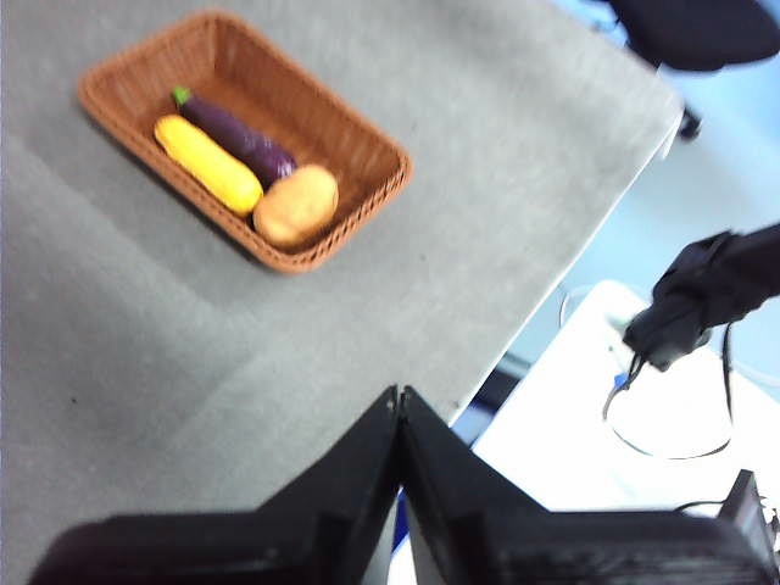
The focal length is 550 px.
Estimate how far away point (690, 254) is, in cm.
50.7
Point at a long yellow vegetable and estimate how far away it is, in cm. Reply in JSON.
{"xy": [209, 165], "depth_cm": 52.9}
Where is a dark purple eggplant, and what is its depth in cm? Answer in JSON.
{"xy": [238, 137], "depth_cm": 55.5}
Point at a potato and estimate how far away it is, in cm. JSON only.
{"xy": [295, 205], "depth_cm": 51.8}
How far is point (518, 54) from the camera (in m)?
0.79
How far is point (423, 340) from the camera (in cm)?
55.8
